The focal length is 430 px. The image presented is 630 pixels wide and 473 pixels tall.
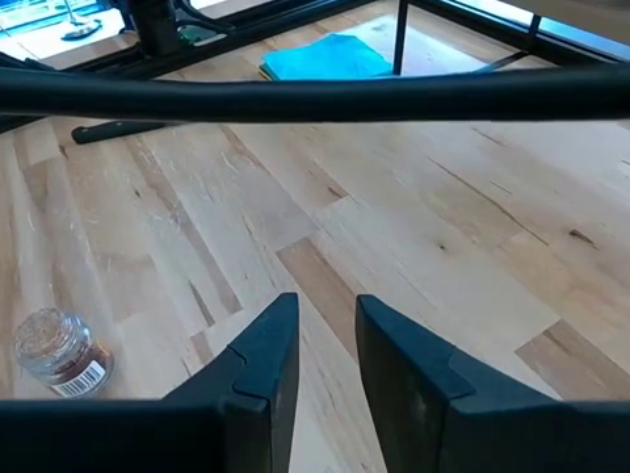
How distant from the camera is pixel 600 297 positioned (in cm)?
30.1

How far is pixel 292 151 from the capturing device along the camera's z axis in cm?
42.9

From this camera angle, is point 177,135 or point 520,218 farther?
point 177,135

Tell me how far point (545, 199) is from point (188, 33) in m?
0.50

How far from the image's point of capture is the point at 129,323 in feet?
1.00

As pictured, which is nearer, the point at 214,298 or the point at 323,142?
the point at 214,298

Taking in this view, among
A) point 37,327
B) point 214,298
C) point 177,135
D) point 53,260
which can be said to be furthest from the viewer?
point 177,135

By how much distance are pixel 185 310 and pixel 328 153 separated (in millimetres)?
210

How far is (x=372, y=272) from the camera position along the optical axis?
0.33 meters

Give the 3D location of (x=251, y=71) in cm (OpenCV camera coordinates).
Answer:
(-8.3, -21.3, 54.6)

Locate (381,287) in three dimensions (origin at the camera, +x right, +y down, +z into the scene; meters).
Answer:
(0.048, 0.037, 0.316)

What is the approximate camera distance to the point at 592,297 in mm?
302

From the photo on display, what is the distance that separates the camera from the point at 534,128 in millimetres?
431

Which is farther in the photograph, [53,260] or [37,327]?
[53,260]

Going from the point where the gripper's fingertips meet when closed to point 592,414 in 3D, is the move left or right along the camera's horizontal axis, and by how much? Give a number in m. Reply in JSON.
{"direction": "right", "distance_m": 0.019}

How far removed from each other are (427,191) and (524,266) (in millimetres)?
101

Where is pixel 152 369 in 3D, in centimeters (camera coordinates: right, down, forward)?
(-11.0, 9.0, 28.0)

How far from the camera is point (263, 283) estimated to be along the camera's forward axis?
324mm

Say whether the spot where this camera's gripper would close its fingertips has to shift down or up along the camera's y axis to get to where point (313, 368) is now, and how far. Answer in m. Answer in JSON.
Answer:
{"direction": "down", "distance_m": 0.067}

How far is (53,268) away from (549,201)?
1.375ft

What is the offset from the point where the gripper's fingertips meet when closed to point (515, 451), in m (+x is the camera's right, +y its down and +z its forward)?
(0.017, 0.003, -0.065)

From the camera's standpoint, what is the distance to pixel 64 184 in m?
0.42

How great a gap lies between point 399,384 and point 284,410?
21 mm

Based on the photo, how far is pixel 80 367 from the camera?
0.820 ft

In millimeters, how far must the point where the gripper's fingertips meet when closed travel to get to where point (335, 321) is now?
194

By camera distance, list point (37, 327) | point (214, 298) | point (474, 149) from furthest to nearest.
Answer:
point (474, 149) → point (214, 298) → point (37, 327)

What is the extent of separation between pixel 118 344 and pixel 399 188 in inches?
10.33
